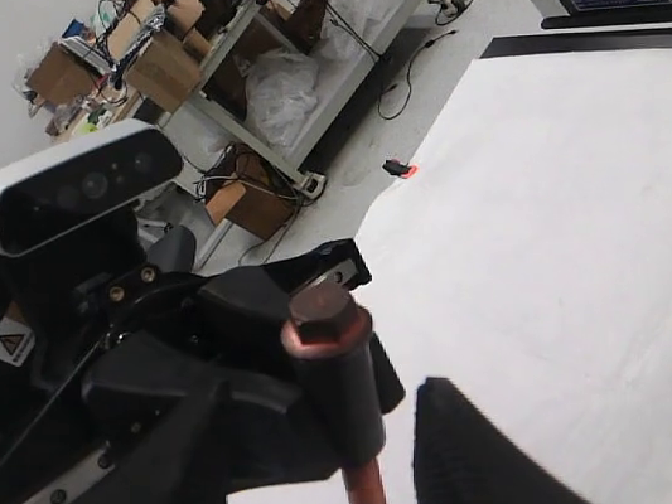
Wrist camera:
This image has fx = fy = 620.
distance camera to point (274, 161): 8.3 ft
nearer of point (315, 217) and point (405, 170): Point (405, 170)
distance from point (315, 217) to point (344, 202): 0.5 ft
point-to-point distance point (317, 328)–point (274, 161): 8.1 ft
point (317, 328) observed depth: 0.4 ft
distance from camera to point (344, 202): 7.9 ft
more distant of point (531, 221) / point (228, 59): Point (228, 59)
